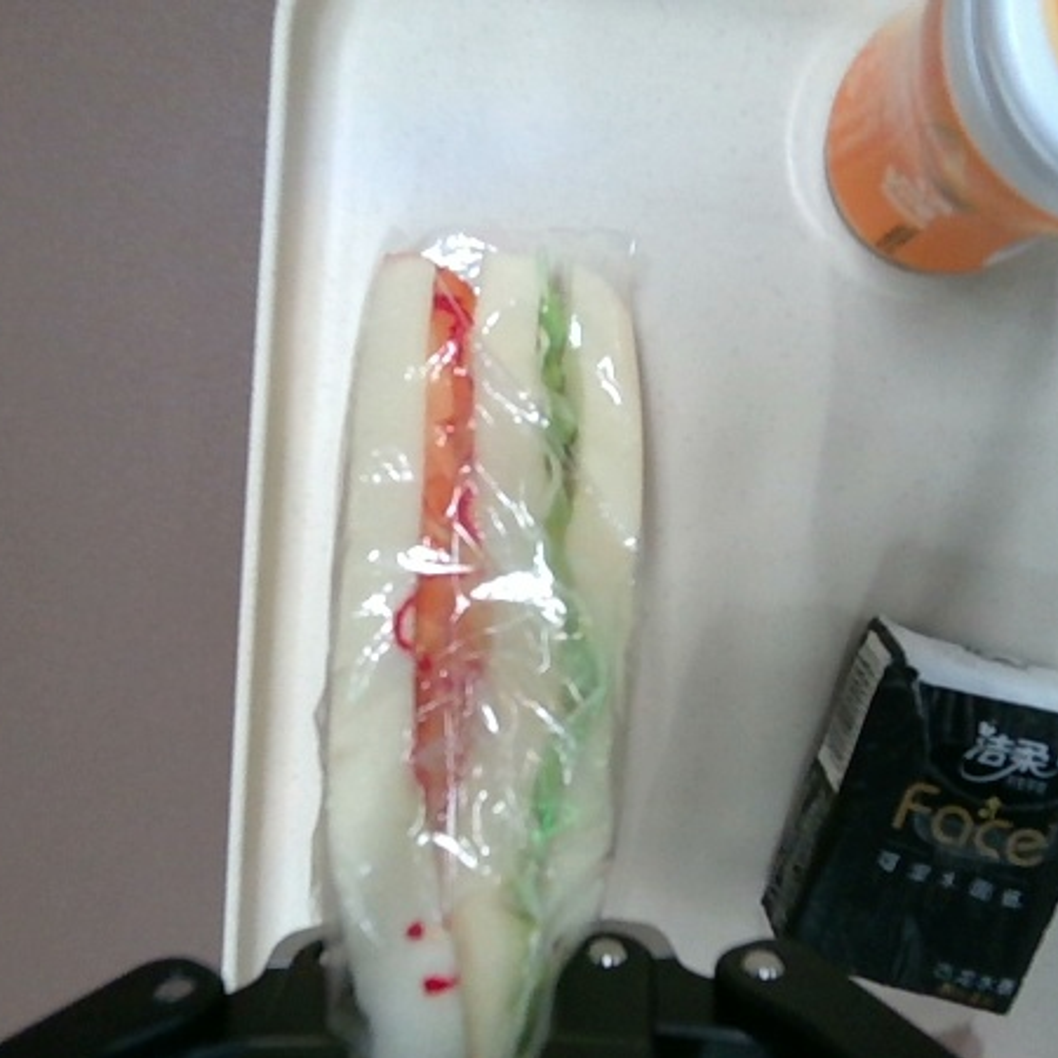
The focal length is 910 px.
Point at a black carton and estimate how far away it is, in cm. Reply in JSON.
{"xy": [953, 812], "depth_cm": 18.0}
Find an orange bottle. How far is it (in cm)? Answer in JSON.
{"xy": [1023, 121], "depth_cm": 10.6}
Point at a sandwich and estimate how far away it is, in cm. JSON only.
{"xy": [485, 638], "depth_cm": 14.1}
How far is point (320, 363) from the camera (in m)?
0.196
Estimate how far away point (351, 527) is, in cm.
14.3
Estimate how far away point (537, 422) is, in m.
0.159
